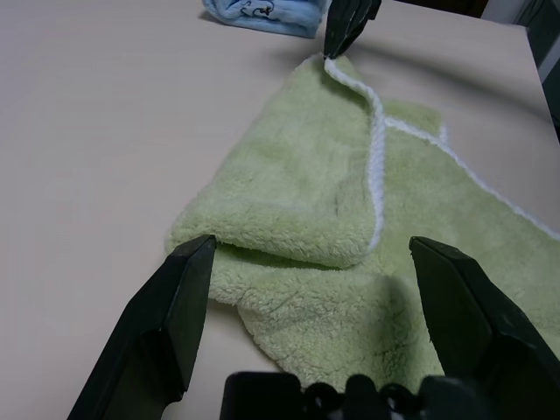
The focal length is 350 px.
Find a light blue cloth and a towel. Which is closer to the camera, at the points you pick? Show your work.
Light blue cloth: at (296, 17), depth ~ 40.7 cm
Towel: at (341, 172), depth ~ 20.6 cm
Comparison: 20.6 < 40.7
Answer: towel
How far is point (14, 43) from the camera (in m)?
0.316
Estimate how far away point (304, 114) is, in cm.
24.5
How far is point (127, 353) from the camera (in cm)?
6.6
